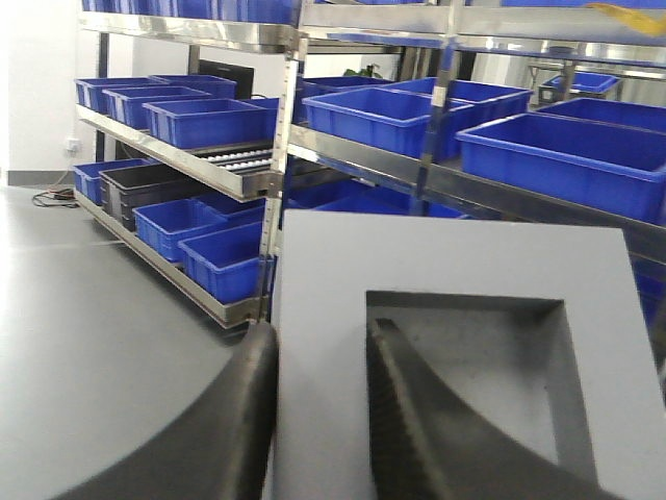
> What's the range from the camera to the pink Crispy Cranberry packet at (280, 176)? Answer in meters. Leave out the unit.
Pink Crispy Cranberry packet not found.
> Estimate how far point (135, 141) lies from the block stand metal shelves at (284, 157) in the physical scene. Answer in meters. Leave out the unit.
1.06
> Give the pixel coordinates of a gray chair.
Gray chair not found.
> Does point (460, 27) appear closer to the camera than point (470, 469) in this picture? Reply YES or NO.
NO.
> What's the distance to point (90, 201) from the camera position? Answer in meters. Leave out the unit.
3.18
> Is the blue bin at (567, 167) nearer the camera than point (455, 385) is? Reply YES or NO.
NO.
